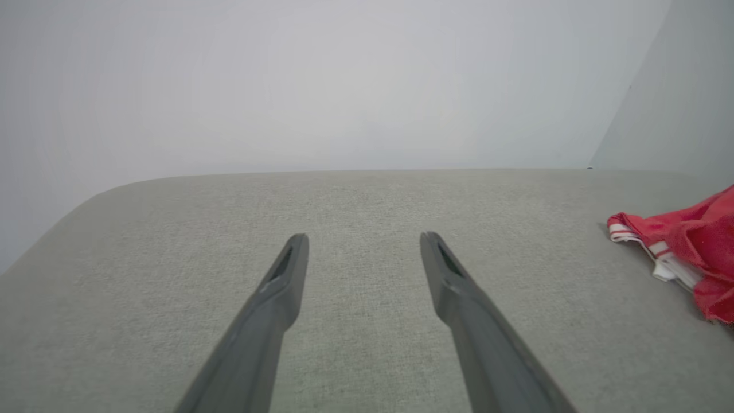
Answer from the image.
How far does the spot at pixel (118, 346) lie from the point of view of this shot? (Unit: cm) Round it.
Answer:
Roughly 18 centimetres
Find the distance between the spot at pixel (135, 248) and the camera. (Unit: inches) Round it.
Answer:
Roughly 10 inches
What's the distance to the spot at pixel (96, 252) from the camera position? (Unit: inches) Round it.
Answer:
Roughly 10 inches
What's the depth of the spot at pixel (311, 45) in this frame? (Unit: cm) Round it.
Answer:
Roughly 46 centimetres
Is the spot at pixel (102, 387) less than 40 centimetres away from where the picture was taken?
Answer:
Yep
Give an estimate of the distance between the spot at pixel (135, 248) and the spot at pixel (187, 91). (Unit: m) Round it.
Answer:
Roughly 0.31 metres
